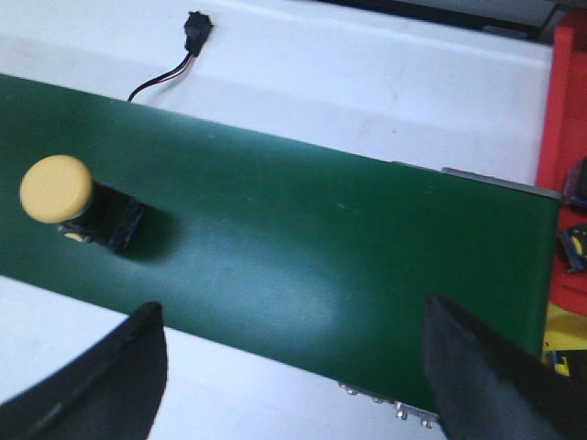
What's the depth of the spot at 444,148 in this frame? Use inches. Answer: Roughly 15.0in from the viewpoint.
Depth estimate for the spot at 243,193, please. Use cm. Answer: It's about 30.9cm away.
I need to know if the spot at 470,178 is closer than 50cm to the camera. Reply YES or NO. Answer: YES.
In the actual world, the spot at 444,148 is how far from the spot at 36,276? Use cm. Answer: Best guess: 32.4cm.
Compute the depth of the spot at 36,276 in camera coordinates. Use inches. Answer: 12.0in, roughly.
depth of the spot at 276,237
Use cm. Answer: About 29.9cm from the camera.
